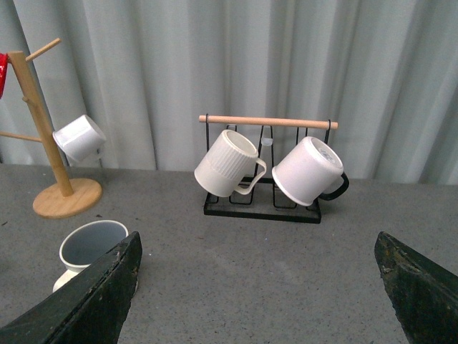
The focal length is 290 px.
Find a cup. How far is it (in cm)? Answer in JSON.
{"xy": [231, 158], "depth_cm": 46.9}
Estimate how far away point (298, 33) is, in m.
0.565
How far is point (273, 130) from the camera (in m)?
0.559
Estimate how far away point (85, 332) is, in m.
0.067
